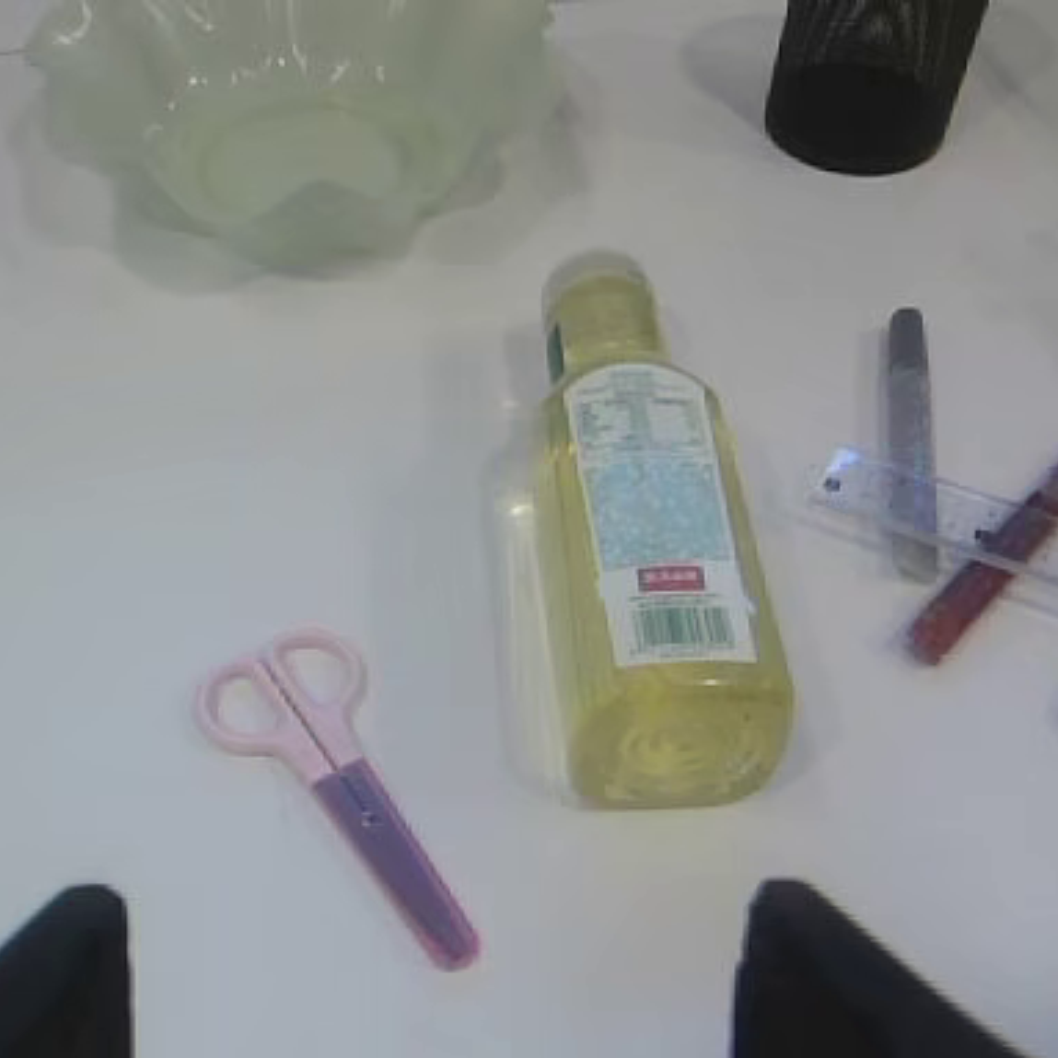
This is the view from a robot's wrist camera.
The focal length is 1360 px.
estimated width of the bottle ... 0.060m
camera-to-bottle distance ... 0.358m
